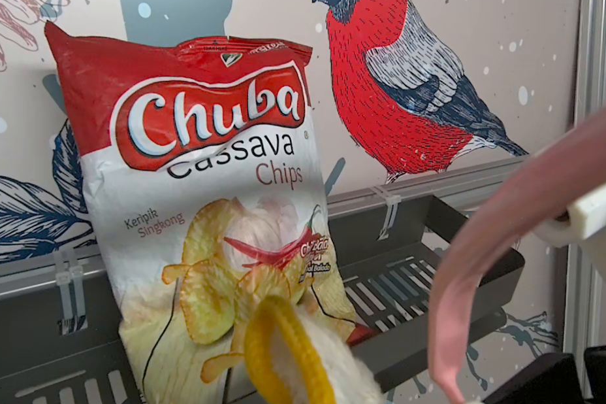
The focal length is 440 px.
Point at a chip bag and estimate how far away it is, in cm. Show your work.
Position in the image: (192, 117)
Edges: (94, 230), (321, 175)
Size in the image = √((321 − 94)² + (230 − 175)²) = 234 px
Actual size ≈ 14.8 cm
Depth = focal length × actual size / size in the image = 440 × 14.8 / 234 = 27.8 cm
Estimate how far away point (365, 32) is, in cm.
47.2
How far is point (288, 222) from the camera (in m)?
0.276
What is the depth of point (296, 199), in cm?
28.5
